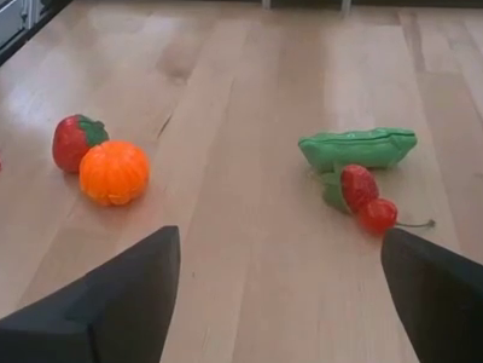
Prompt: If crop_x is updated from the red fruit at pixel (80, 133)'s center x to the green pea pod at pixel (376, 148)'s center x, does the crop move toward the right or left?
Response: Right.

Prompt: Explaining to a person looking back at the camera: is the green pea pod on their right or left relative to the red fruit at pixel (80, 133)?
Response: Left.

